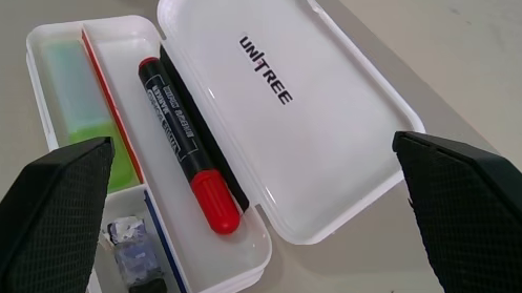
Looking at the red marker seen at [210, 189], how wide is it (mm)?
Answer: 16 millimeters.
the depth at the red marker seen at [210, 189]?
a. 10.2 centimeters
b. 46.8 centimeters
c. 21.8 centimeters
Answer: c
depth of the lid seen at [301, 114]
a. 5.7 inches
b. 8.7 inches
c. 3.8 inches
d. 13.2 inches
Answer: b
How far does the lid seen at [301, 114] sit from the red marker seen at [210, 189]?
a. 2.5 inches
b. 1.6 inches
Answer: a
